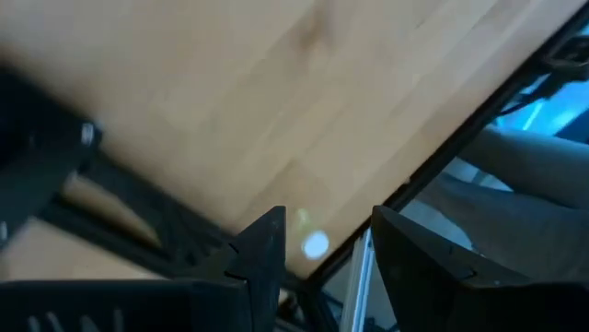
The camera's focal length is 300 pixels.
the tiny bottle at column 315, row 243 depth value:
15.1 inches.
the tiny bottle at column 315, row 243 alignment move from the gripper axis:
Right by 0.5 inches, down by 6.5 inches.
